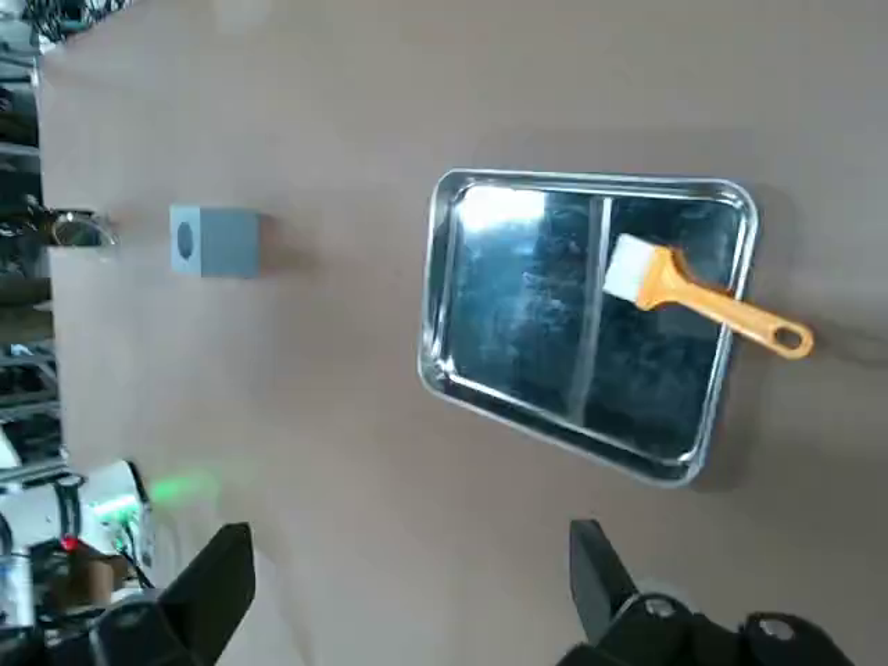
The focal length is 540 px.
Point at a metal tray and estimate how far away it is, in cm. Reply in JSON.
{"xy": [525, 343], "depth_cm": 45.5}
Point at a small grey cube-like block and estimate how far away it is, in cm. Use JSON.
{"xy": [214, 242], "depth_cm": 68.9}
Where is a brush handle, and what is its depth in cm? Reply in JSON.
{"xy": [756, 325], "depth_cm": 30.8}
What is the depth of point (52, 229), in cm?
107.3
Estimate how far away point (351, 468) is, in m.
0.64
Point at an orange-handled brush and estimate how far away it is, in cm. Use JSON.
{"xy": [648, 276], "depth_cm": 37.3}
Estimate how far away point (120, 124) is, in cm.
104.8
